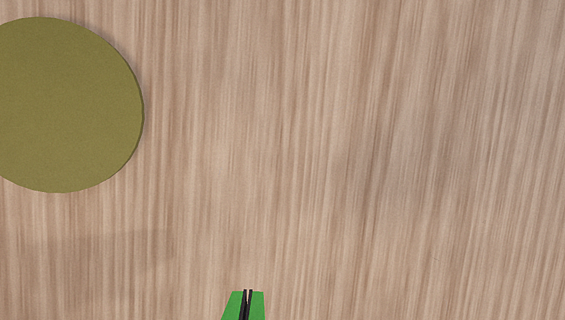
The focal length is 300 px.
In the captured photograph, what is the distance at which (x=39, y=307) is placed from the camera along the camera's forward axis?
0.559 ft

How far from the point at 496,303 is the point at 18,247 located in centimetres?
29.1

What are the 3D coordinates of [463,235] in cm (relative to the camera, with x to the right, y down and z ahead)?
(11.4, 4.8, 19.1)

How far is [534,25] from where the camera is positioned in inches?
6.94

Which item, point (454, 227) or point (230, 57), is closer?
point (230, 57)

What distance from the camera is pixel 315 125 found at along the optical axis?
0.172m

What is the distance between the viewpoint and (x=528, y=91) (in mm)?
182

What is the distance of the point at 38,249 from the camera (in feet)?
0.545

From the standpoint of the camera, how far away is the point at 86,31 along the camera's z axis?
0.492 ft

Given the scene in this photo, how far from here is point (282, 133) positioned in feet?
0.559

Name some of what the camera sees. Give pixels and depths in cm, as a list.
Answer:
- coaster (64, 106): 15.4 cm

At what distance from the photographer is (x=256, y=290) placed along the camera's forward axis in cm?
18.2

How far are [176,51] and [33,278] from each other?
0.485 ft

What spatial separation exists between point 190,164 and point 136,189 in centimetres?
3.2

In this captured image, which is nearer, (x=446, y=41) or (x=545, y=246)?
(x=446, y=41)

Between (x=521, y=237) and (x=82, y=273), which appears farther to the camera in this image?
(x=521, y=237)

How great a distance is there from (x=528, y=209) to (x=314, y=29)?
175 mm

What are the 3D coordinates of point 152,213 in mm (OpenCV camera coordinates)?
(-73, 30, 169)
